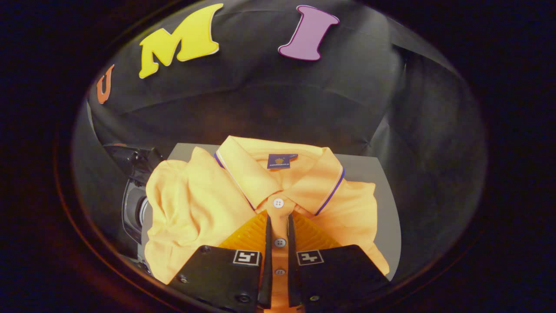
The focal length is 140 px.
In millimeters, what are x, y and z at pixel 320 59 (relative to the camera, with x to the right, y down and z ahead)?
(131, -382, 341)

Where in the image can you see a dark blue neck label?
(281, 161)

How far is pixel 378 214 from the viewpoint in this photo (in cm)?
14.1

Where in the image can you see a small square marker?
(246, 257)

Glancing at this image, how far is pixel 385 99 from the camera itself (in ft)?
1.163

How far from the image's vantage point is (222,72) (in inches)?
13.74

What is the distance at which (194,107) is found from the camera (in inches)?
17.37

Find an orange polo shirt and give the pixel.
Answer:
[191, 213]

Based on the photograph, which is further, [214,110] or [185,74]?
[214,110]

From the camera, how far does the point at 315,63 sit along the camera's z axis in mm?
357

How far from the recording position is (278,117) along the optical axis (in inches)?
21.27

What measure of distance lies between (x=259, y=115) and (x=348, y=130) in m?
0.368

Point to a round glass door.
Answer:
[134,208]

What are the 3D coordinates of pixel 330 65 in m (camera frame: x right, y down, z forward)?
(0.168, -0.365, 0.354)

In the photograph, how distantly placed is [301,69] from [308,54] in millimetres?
70

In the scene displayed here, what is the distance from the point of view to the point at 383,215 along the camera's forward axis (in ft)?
0.455

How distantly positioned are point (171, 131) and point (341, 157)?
2.338 feet

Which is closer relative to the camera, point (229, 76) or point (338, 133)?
point (229, 76)

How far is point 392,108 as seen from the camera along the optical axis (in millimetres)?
338

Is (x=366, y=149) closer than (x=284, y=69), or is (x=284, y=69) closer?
(x=284, y=69)

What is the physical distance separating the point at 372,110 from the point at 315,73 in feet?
0.864
